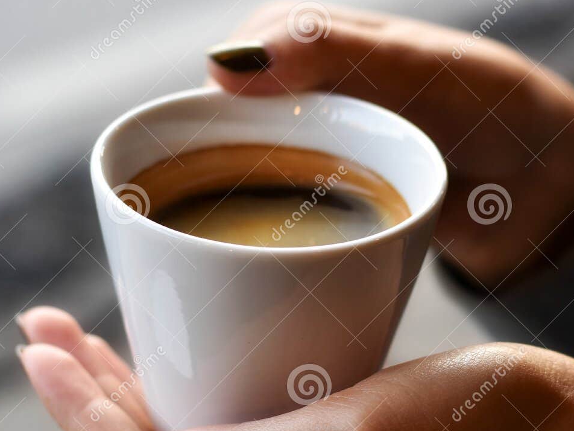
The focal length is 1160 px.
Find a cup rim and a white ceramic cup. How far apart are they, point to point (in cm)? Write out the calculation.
Cup rim: pixel (287, 252), depth: about 24.7 cm
White ceramic cup: pixel (250, 291), depth: about 25.3 cm
Offset in the image plane: about 1.2 cm
Depth offset = 25.3 - 24.7 = 0.6 cm
Straight-line distance = sqrt(offset in the image plane^2 + depth offset^2) = sqrt(1.2^2 + 0.6^2) = 1.3 cm
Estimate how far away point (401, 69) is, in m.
0.351
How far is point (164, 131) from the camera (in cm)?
29.3
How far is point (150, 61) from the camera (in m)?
0.368
